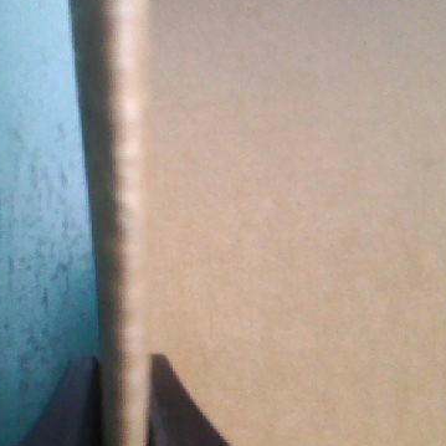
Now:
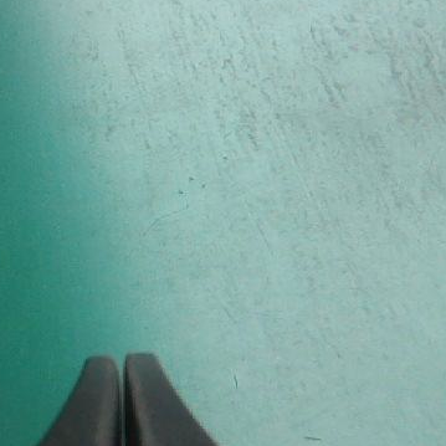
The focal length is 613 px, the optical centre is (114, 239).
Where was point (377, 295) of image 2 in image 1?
out of view
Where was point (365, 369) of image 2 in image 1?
out of view
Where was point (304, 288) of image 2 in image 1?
out of view
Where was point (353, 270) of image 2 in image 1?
out of view
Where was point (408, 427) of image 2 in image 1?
out of view
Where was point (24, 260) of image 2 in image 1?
out of view
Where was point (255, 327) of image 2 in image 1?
out of view
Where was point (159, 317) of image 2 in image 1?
out of view
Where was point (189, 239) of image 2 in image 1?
out of view
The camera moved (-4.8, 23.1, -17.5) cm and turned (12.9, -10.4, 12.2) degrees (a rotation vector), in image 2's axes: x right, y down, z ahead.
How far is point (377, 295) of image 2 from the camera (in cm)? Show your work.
In image 1: out of view, so can't triangulate
Depth by eye ≈ 38.0 cm
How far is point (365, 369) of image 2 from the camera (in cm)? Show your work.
In image 1: out of view, so can't triangulate
Depth by eye ≈ 36.1 cm
